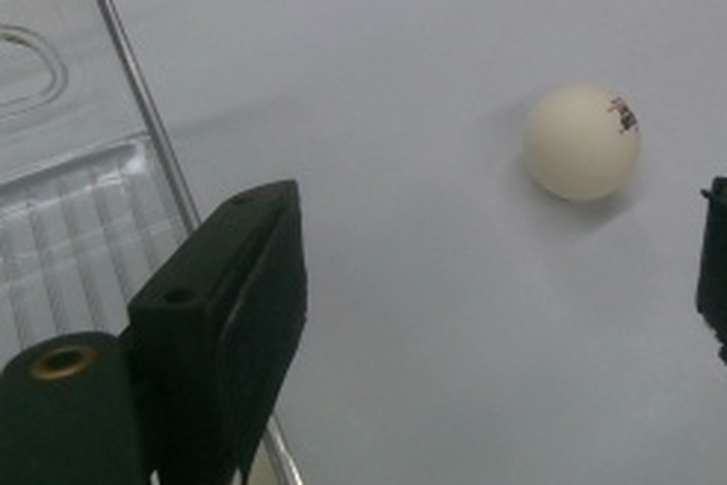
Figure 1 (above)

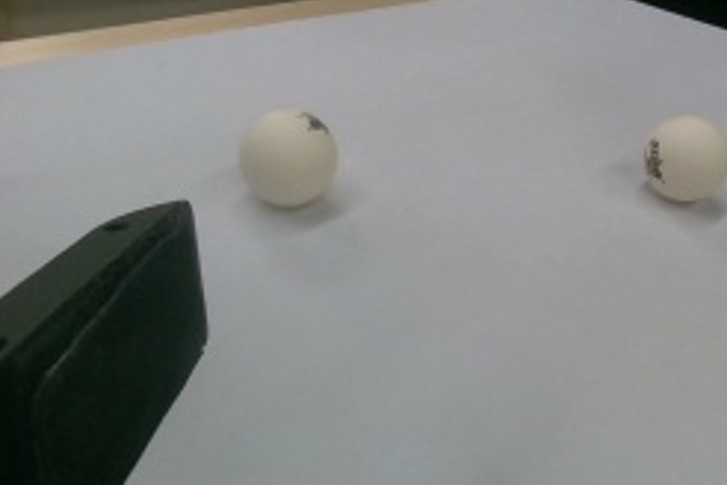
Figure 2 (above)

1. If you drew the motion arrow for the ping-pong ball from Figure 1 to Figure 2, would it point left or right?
left
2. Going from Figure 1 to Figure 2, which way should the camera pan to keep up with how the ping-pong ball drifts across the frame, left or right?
left
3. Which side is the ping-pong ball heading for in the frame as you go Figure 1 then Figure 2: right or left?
left
